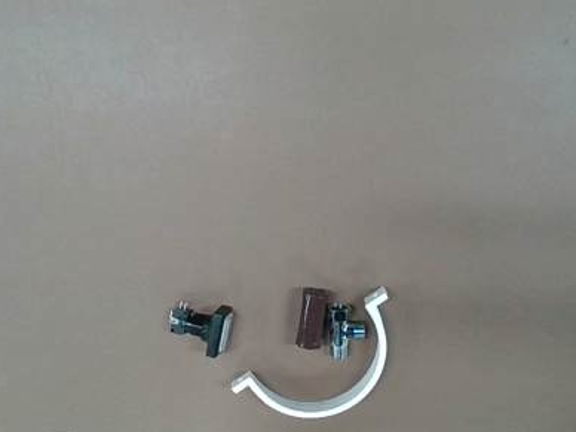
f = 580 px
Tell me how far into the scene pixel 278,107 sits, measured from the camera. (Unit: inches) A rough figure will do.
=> 23 in.
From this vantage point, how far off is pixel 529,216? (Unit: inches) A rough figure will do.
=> 24 in.
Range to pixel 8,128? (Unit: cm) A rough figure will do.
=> 60 cm.
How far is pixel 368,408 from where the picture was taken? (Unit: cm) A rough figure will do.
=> 64 cm.
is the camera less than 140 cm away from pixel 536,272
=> Yes.
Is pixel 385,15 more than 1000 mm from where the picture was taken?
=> No.
